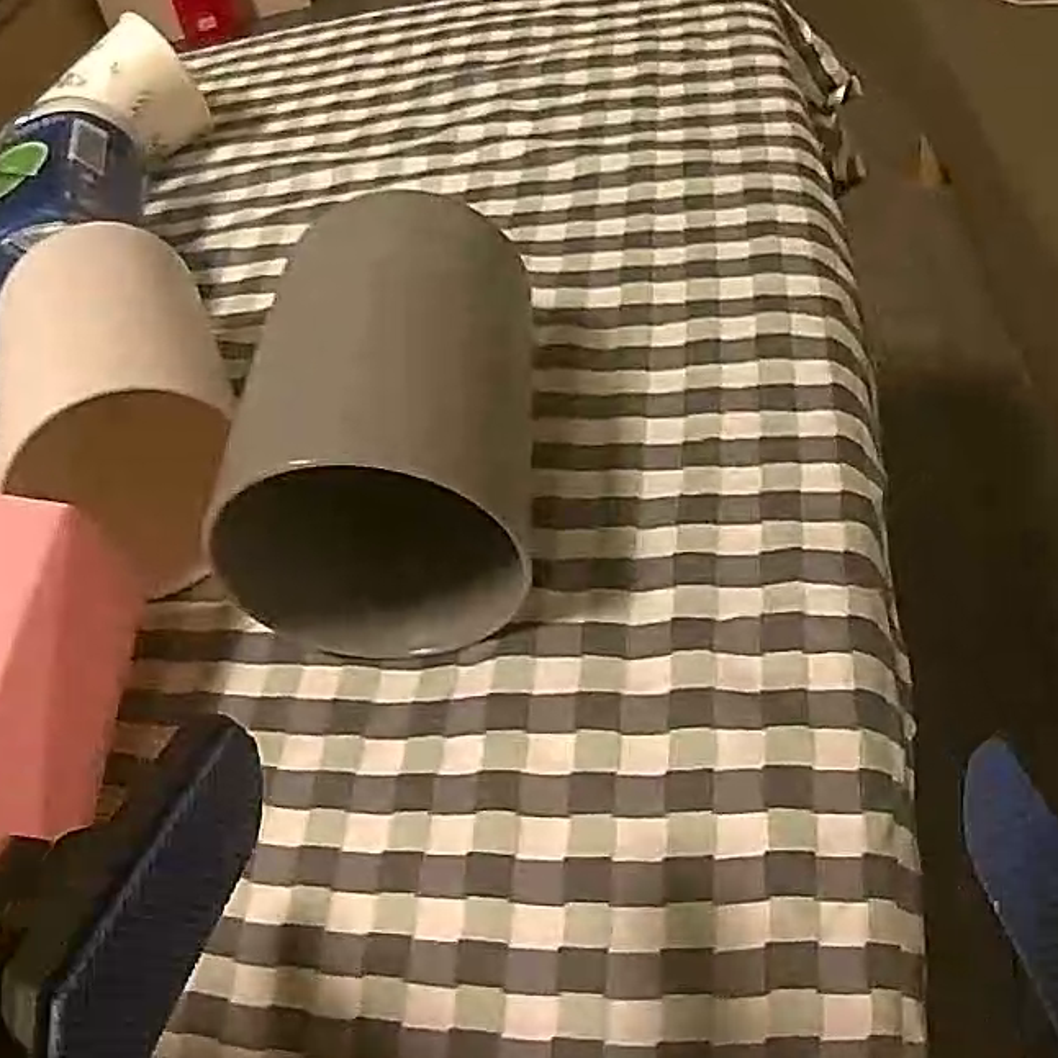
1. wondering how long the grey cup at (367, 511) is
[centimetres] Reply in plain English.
The longest visible dimension of the grey cup at (367, 511) is 11.4 cm.
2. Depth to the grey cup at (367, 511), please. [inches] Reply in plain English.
The grey cup at (367, 511) has a depth from the camera of 10.0 in.
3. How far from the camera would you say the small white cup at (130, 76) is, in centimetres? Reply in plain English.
In camera coordinates, the small white cup at (130, 76) has a depth of 37.4 cm.
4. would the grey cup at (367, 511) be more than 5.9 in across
no
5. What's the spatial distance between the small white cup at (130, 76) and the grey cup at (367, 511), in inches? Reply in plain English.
distance from the small white cup at (130, 76) to the grey cup at (367, 511) is roughly 10.1 in
